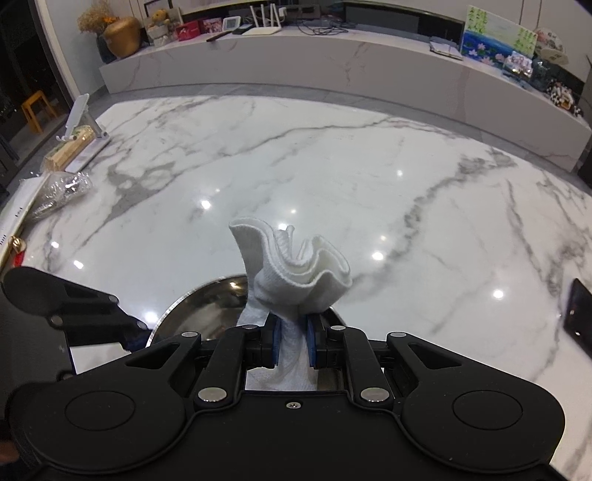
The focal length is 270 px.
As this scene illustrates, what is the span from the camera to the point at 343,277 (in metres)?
0.112

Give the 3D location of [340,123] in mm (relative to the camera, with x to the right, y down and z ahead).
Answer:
(69, -188, 382)

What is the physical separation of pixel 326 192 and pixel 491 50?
4.629 feet

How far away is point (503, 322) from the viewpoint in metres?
0.201

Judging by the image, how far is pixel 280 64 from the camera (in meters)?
1.228

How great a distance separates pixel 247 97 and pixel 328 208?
31.7 cm

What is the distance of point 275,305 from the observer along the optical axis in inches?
4.65

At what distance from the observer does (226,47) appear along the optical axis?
122.1 cm

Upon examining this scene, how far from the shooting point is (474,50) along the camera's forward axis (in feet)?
2.888

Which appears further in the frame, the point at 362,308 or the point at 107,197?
the point at 107,197

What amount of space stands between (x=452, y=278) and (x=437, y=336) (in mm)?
62

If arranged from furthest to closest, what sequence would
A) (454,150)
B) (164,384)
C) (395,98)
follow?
(395,98) > (454,150) > (164,384)

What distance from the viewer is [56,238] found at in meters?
0.309

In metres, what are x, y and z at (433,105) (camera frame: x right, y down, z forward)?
(0.675, -0.691, 1.086)

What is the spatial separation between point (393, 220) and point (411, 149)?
0.139 m

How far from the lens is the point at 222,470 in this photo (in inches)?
1.38

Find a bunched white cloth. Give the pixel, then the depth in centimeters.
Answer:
[296,266], 10.7 centimeters

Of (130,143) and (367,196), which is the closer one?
(367,196)
